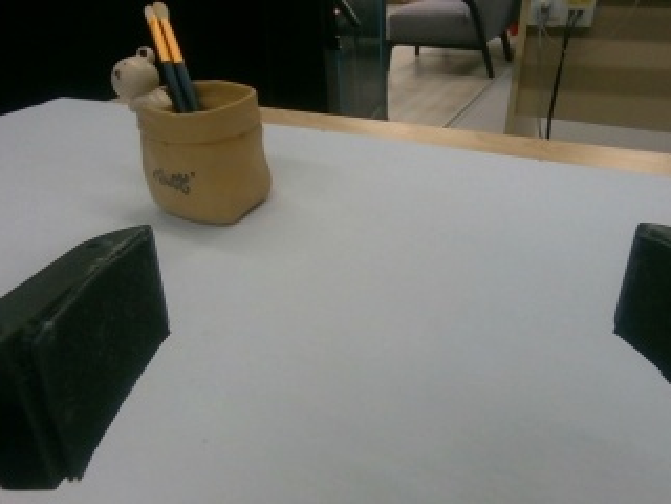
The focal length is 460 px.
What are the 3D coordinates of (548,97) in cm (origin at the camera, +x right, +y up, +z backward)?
(66.4, 48.1, -138.2)

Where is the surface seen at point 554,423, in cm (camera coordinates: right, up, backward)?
(8.2, -6.4, -16.7)

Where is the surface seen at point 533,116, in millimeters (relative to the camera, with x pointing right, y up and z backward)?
(644, 439, -1444)

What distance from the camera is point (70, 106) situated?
580 mm

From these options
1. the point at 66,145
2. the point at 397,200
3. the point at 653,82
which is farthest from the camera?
the point at 653,82

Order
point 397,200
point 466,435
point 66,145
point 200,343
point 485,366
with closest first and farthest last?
point 466,435
point 485,366
point 200,343
point 397,200
point 66,145

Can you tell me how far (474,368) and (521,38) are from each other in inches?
56.91

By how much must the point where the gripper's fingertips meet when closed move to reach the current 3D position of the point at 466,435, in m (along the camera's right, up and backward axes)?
(0.034, -0.062, -0.055)

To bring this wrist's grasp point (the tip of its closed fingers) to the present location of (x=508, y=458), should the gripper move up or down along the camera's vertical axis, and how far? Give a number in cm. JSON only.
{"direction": "down", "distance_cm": 6.7}

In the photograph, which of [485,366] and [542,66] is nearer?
[485,366]

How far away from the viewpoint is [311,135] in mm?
440

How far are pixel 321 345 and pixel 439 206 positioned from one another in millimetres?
144

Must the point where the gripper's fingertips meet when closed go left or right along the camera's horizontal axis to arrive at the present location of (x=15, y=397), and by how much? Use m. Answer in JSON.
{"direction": "left", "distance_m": 0.052}

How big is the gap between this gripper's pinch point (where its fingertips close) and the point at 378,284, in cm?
13.5

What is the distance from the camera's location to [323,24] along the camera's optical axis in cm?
148.5

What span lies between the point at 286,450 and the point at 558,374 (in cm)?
11.4

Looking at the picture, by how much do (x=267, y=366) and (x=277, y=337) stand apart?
0.019m

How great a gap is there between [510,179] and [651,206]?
9.3cm

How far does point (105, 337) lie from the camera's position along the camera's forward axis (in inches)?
2.72

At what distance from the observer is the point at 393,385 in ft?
0.621

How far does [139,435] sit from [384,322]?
114 mm

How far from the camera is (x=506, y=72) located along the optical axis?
3.188 m

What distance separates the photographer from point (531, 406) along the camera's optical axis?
0.174 meters

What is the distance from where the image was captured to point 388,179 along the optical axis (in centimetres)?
35.0

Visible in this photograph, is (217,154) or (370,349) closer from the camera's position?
(370,349)

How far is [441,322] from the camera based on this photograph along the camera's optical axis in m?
0.217

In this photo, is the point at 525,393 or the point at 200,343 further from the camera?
the point at 200,343
